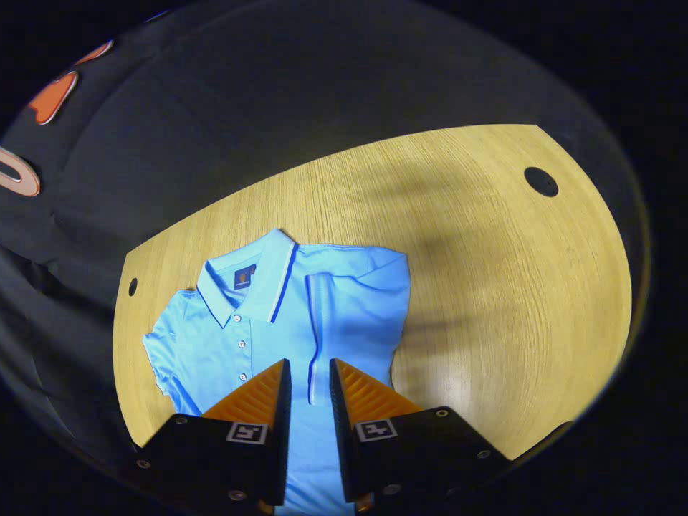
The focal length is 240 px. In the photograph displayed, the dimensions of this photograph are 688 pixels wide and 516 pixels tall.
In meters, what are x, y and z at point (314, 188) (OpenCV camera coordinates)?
(-0.038, -0.111, 0.305)

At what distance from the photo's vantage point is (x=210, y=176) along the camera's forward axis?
0.963 ft

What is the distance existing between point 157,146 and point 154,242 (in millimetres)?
335

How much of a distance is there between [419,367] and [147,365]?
0.454m

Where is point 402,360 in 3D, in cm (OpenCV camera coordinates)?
(5.7, 10.3, 18.4)

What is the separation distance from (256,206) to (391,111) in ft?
0.832

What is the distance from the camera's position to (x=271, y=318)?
0.760 ft

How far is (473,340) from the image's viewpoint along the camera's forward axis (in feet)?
0.564

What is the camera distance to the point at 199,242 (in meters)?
0.343

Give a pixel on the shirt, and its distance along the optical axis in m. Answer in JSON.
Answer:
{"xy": [244, 337], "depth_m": 0.233}

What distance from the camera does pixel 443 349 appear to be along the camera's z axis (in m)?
0.178

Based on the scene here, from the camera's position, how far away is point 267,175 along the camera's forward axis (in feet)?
1.102

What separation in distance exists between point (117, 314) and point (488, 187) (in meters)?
0.816

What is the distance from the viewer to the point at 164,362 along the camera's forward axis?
256 mm

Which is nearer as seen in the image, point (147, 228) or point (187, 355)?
point (187, 355)

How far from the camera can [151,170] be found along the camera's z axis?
0.224 metres

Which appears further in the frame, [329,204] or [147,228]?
[147,228]

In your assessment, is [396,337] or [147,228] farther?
[147,228]
